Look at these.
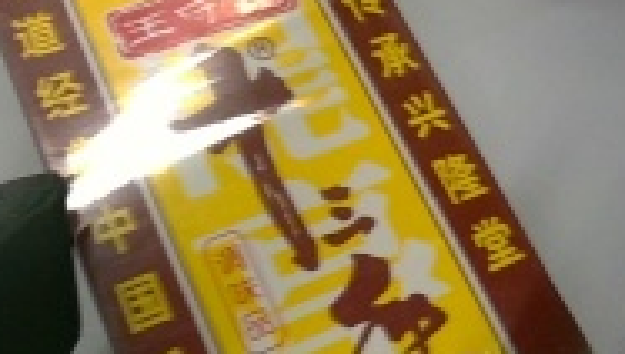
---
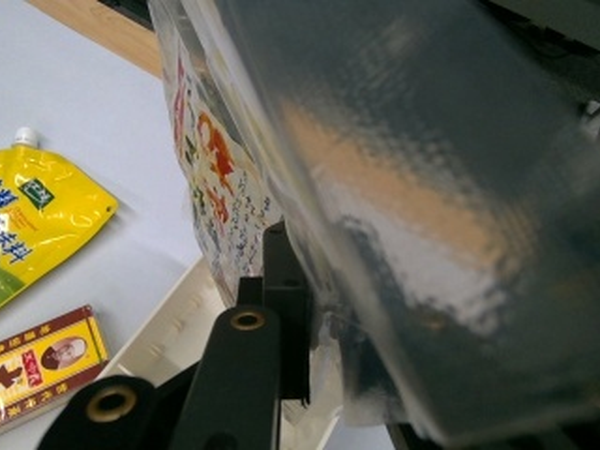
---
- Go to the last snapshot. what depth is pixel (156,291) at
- 352 mm
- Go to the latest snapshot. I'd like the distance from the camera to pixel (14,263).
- 327 mm
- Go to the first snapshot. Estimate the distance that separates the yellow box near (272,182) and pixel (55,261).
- 31 mm
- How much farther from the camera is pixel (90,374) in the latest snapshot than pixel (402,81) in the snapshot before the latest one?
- 179 mm
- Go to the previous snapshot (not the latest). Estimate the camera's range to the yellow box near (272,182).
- 101 mm
